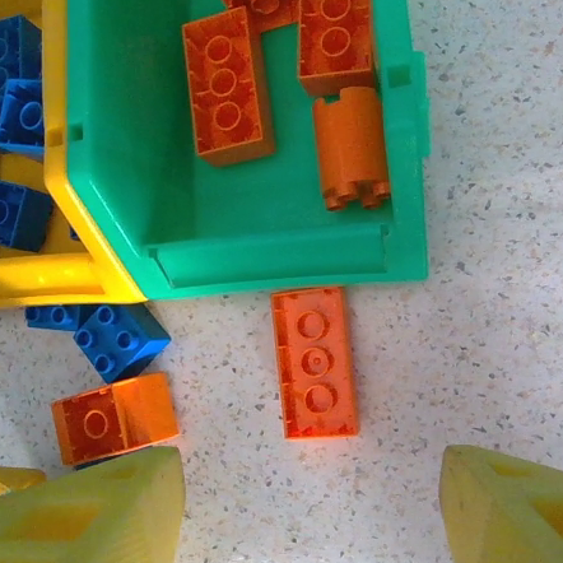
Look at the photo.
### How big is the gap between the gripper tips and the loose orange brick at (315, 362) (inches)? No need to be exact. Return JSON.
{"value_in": 5}

